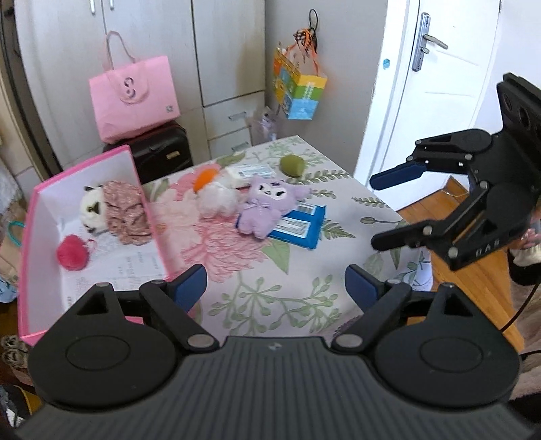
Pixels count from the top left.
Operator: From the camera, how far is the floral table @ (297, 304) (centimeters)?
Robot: 31.0 cm.
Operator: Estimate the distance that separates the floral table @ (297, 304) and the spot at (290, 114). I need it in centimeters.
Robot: 75.5 cm.
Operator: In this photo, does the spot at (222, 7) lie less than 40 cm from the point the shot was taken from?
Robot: No.
